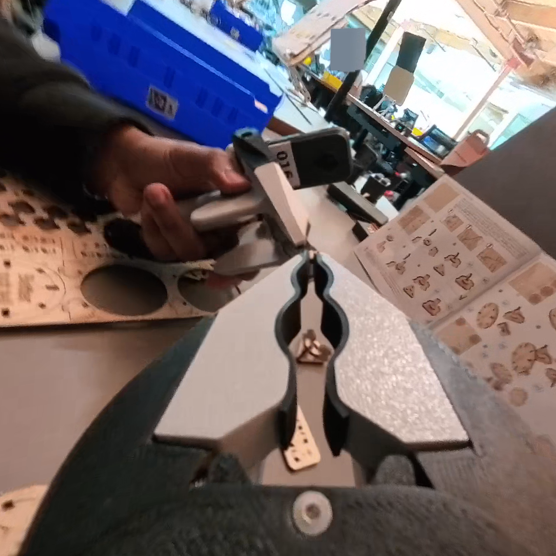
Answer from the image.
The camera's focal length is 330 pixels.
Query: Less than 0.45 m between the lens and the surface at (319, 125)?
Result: No
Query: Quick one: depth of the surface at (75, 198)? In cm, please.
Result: The camera is 29.2 cm from the surface at (75, 198).
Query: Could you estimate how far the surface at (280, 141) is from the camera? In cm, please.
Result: 28.4 cm.
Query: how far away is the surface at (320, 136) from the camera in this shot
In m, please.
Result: The camera is 0.275 m from the surface at (320, 136).
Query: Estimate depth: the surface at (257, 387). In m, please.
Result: Estimated at 0.075 m.
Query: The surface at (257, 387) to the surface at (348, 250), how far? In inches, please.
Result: That's roughly 17.6 in.
